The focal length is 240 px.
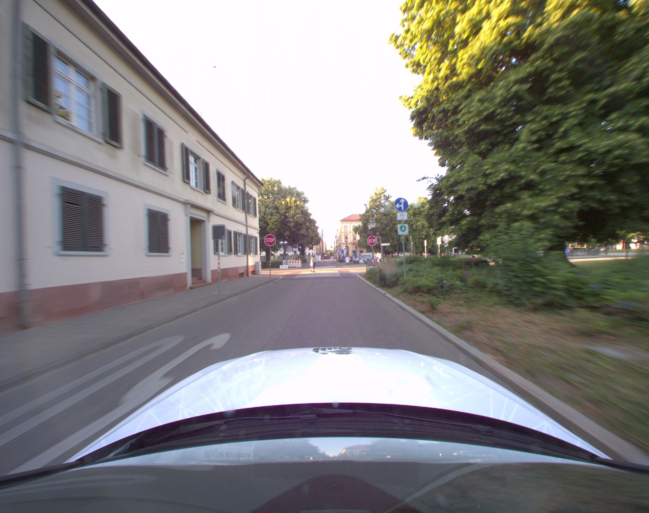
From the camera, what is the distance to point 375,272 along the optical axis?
1282 centimetres

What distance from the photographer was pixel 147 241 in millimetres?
8997

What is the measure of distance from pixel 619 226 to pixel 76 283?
17.2m

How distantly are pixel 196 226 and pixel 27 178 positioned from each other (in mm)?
7748

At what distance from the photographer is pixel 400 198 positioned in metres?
9.76

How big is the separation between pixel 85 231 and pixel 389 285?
10287mm

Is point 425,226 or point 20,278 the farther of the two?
point 425,226

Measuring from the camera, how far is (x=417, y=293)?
7846 millimetres

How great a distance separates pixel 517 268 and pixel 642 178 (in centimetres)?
751

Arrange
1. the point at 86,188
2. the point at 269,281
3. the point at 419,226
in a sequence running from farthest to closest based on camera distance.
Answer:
the point at 419,226 > the point at 269,281 > the point at 86,188

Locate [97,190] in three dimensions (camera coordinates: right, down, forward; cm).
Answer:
(-675, -186, 707)

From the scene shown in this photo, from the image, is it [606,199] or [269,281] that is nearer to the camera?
[606,199]

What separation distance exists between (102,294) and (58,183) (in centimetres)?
310

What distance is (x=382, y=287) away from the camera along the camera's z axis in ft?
36.3

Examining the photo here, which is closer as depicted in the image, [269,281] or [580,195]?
[580,195]

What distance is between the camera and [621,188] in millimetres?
8020

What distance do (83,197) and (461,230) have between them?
12562mm

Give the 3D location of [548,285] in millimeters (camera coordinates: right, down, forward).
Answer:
(4662, 640, 5149)

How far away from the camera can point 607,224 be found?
8916 mm

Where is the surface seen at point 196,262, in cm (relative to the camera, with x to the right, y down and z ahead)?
(-719, 40, 1321)

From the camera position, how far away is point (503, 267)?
18.8 ft

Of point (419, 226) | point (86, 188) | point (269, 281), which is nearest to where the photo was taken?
point (86, 188)

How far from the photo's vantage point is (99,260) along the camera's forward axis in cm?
711
